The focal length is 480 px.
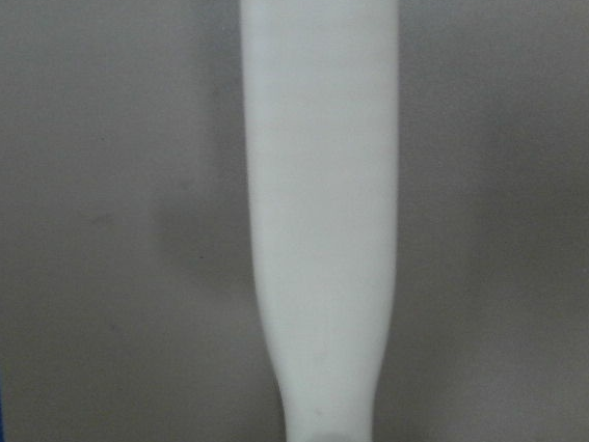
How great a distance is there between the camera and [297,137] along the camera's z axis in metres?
0.110

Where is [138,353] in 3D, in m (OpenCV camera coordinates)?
(-0.083, 0.071, 0.253)

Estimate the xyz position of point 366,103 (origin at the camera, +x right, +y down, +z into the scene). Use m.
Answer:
(0.016, -0.027, 0.110)

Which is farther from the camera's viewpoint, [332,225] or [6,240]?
[6,240]

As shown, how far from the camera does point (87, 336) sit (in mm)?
255

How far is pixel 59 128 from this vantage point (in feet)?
0.816

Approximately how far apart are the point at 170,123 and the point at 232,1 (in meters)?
0.067

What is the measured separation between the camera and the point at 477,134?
23.2 centimetres

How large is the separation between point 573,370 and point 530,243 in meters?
0.066

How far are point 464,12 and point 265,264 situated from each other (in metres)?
0.178

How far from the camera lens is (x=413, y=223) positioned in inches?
9.32

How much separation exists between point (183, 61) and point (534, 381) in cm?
23.5

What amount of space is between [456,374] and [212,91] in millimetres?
186

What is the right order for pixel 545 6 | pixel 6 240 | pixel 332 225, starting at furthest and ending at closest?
1. pixel 6 240
2. pixel 545 6
3. pixel 332 225

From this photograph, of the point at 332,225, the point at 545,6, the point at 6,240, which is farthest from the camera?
the point at 6,240

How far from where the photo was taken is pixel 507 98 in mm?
229

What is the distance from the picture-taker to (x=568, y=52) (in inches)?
8.89

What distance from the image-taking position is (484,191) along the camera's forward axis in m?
0.233

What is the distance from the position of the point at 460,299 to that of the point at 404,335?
0.107 ft

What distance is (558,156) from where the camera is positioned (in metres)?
0.229

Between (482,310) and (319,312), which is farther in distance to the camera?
(482,310)

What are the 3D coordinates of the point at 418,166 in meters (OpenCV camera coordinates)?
(0.060, -0.026, 0.235)

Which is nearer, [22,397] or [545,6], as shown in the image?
[545,6]
